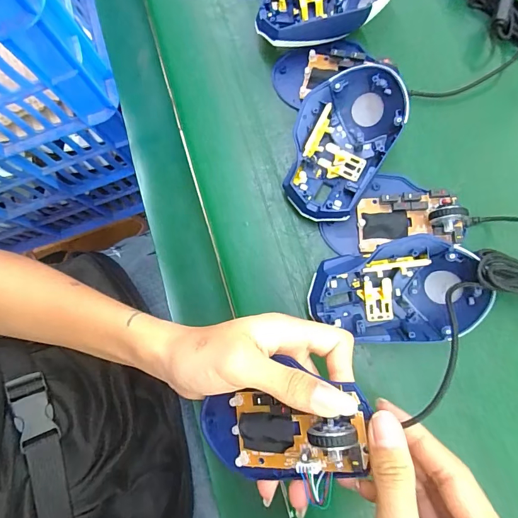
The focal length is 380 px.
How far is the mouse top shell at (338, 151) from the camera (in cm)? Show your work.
Edge pixels: (387, 65), (298, 213)
True size ≈ 14.0 cm
Size in pixels = √((387 - 298)² + (213 - 65)²) = 173 px
Distance from the camera = focal length × true size / size in pixels = 380 × 14.0 / 173 = 30.8 cm
